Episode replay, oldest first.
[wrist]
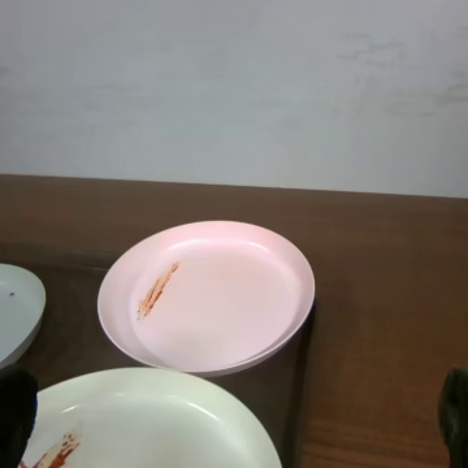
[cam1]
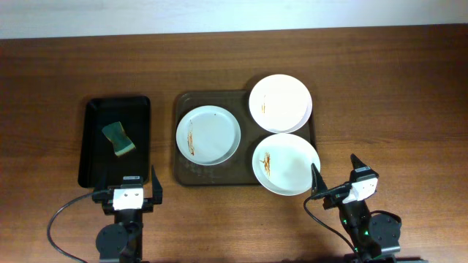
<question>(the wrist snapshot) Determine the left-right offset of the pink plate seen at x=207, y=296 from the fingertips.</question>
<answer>left: 1.1 inches</answer>
